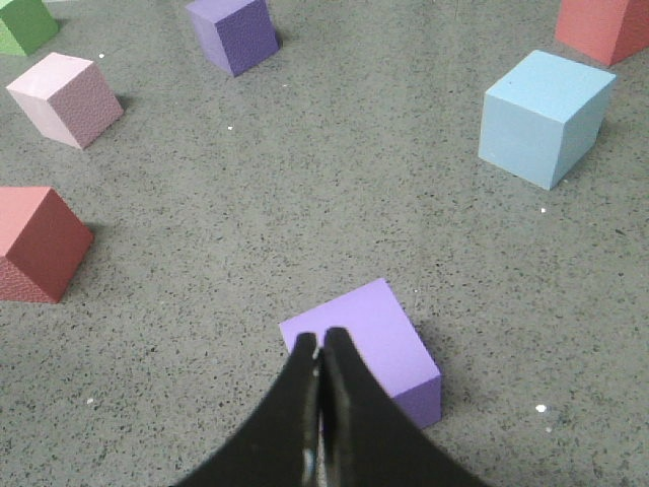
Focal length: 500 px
What's the z-distance of the lilac cube at (370,340) from the camera?
24.4 cm

What's the range from the camera to pixel (349,70)?
49.2 cm

From this vantage point, how far off is pixel (481,354)?
29.2 cm

